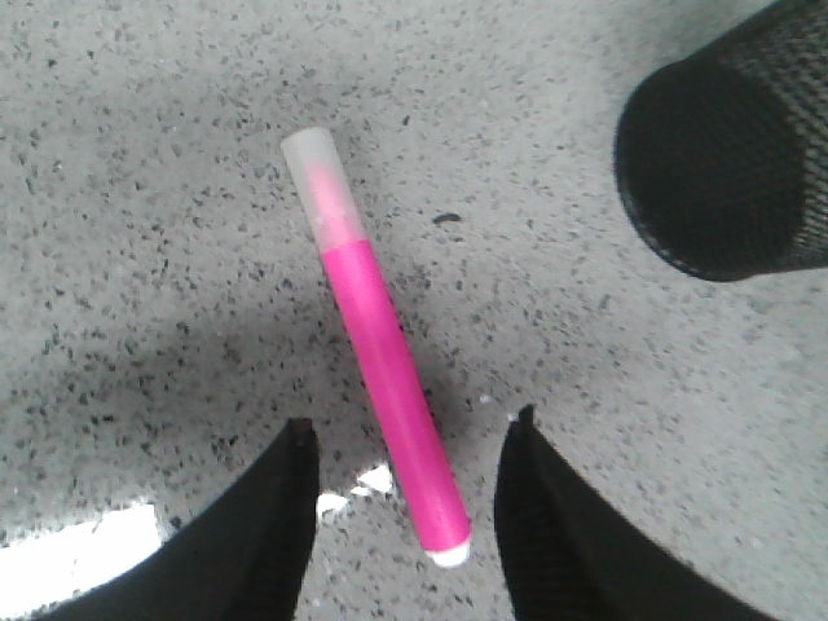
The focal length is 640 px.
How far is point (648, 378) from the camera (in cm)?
22.1
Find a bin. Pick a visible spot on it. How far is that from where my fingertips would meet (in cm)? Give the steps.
Where the fingertips would meet: at (412, 466), depth ~ 11.6 cm
Bin: at (731, 155), depth ~ 18.2 cm
Forward = object depth - fingertip depth = 18.2 - 11.6 = 6.6 cm
Right of the fingertips ~ 9.0 cm
Down from the fingertips ~ -6.9 cm
Straight-line distance = sqrt(forward**2 + right**2 + down**2) = sqrt(6.6**2 + 9.0**2 + (-6.9)**2) = 13.1 cm
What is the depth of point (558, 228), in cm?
21.6
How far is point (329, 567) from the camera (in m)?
0.189
